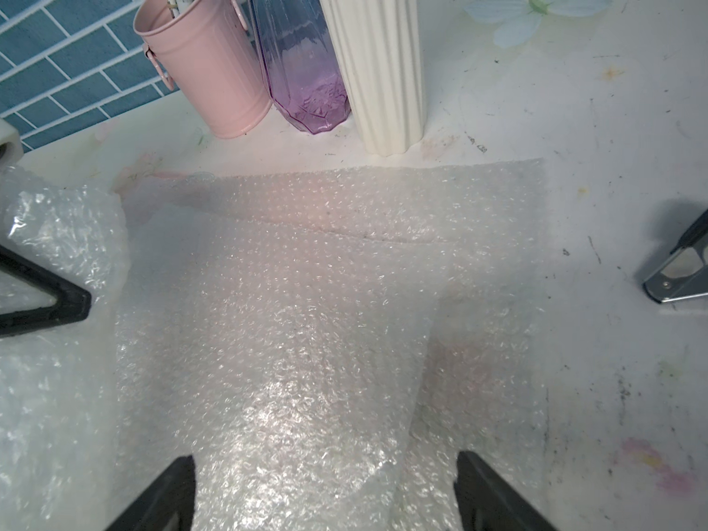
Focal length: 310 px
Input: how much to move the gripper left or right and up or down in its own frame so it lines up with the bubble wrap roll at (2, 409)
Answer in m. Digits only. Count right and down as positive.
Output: [-0.152, 0.028]
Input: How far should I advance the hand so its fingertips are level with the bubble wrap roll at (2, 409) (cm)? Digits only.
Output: 4.6
